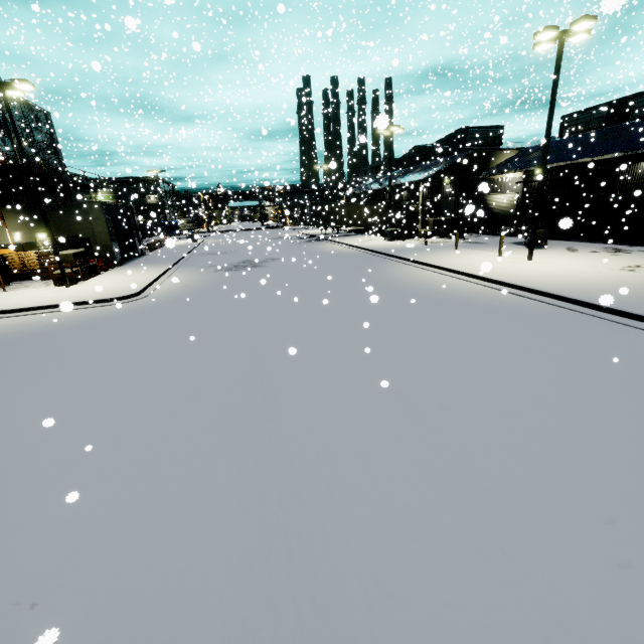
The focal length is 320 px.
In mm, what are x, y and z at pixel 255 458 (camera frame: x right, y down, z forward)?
(-1008, 2054, 4852)

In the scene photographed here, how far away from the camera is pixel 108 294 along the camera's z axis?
15781mm

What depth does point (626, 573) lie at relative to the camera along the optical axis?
10.1 feet

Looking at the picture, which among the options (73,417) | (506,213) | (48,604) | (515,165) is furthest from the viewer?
(506,213)

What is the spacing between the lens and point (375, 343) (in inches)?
341

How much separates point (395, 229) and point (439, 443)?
28257 millimetres

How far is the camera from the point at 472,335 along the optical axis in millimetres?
8781

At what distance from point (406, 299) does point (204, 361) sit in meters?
7.84

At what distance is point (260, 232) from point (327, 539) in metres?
64.8

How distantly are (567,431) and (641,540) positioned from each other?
1802 mm

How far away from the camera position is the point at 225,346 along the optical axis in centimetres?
914

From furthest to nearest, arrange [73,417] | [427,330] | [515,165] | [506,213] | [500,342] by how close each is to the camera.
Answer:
1. [506,213]
2. [515,165]
3. [427,330]
4. [500,342]
5. [73,417]

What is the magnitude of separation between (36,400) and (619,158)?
38000 mm

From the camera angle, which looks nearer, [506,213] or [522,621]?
[522,621]

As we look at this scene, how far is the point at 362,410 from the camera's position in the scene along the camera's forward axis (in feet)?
19.2

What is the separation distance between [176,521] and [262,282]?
5.39 m

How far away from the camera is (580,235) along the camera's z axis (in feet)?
83.4

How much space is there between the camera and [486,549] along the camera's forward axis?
3373mm

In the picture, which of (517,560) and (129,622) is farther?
(517,560)

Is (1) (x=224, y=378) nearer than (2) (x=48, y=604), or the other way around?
(2) (x=48, y=604)

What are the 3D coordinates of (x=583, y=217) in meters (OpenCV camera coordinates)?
(19.37, -7.73, 23.89)

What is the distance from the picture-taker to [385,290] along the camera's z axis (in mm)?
14117

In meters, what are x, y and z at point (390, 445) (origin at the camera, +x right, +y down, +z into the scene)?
(1.06, 1.89, 4.94)
